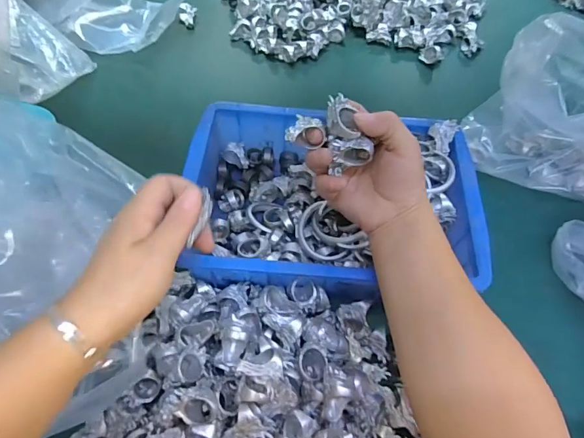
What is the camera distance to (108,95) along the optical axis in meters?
0.573

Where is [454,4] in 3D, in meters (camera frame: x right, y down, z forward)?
(0.274, -0.362, 0.684)

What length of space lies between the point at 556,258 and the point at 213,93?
1.676 ft

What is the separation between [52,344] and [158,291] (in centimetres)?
6.3

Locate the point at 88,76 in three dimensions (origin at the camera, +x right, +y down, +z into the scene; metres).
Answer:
(-0.290, -0.203, 0.576)

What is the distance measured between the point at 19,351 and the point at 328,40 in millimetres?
596

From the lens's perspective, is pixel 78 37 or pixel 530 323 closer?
pixel 530 323

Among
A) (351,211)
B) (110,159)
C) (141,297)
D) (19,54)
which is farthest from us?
(19,54)

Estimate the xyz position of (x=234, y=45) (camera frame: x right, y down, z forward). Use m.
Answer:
(-0.093, -0.281, 0.655)

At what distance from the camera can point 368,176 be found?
35.0cm

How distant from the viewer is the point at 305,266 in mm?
371

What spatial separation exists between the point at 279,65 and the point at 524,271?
17.91 inches

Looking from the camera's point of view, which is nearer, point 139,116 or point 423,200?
point 423,200

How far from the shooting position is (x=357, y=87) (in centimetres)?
63.0

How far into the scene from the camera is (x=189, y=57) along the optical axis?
0.644 meters

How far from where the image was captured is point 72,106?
536 mm

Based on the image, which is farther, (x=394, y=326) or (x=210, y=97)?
(x=210, y=97)

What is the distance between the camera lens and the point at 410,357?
29.9 cm

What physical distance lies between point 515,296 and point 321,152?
334mm

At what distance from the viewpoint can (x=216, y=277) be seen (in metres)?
0.408

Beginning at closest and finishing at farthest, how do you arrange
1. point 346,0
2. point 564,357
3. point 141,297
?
point 141,297, point 564,357, point 346,0

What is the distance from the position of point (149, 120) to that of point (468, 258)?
456 millimetres

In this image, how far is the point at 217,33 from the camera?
0.663 m
